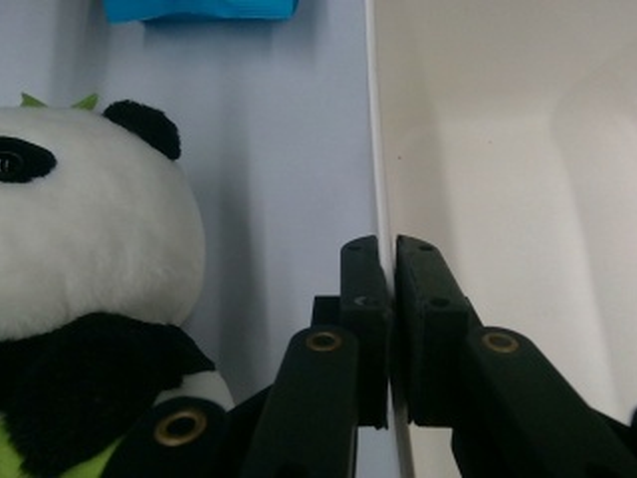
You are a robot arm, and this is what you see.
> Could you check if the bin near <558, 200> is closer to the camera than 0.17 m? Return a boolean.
False
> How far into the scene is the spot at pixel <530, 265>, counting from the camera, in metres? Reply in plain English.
The camera sees the spot at pixel <530, 265> at a depth of 0.220 m.
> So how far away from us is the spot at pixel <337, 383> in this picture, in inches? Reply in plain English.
The camera is separated from the spot at pixel <337, 383> by 2.4 in.
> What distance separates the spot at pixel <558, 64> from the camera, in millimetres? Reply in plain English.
Seen from the camera, the spot at pixel <558, 64> lies at a depth of 221 mm.
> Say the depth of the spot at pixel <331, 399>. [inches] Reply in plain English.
The distance between the lens and the spot at pixel <331, 399> is 2.3 in.
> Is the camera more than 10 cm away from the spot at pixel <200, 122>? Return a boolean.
True
